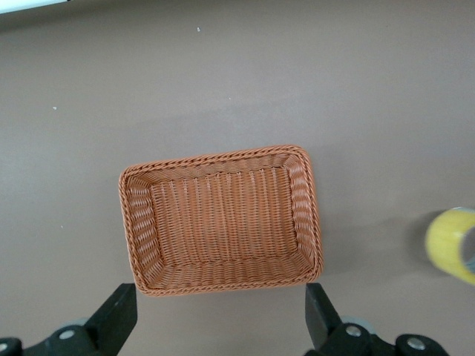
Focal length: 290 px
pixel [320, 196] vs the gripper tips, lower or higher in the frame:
Higher
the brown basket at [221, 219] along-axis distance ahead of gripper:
15 in
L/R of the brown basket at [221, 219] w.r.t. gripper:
Left
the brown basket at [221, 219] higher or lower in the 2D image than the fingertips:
Higher
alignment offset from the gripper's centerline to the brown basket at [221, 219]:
1 in left / 2 in down
